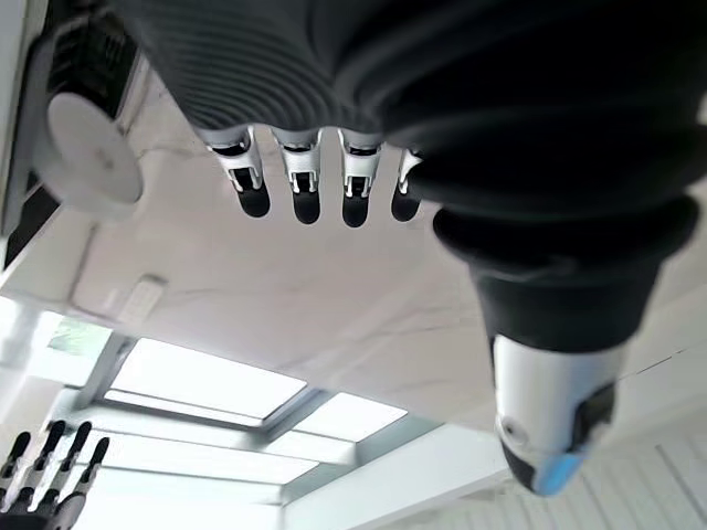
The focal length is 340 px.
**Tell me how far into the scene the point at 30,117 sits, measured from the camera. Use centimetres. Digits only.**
25.9

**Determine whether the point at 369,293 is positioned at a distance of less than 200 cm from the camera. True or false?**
True

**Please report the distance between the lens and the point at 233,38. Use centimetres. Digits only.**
6.3

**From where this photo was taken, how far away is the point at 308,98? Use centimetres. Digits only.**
7.5

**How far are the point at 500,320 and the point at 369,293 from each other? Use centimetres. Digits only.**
89.6

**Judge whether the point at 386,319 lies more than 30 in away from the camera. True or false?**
True

